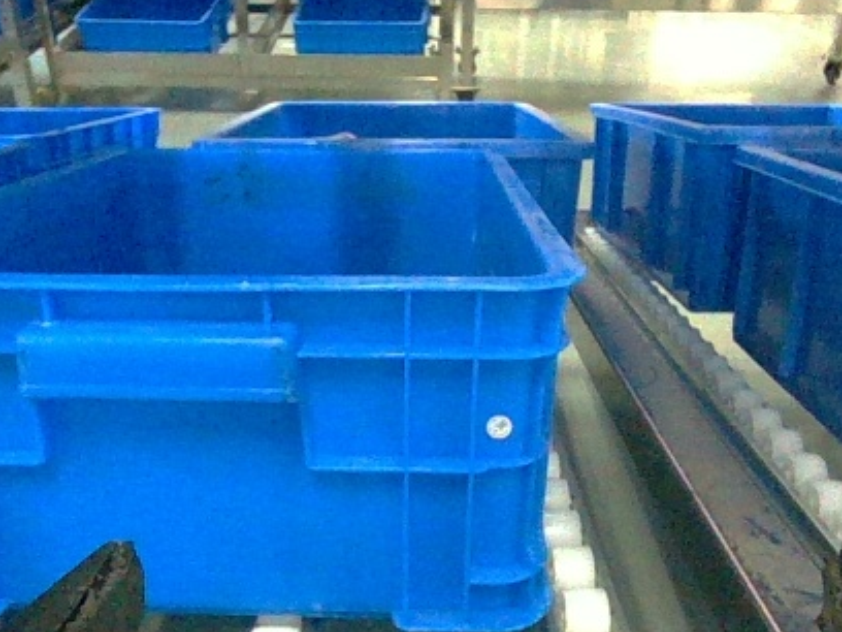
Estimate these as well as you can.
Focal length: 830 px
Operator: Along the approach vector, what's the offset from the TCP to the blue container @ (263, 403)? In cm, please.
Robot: 20.1
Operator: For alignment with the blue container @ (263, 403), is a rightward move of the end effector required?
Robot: No.
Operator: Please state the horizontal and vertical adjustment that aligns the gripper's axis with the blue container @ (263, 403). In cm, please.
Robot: left: 6.5 and down: 9.9
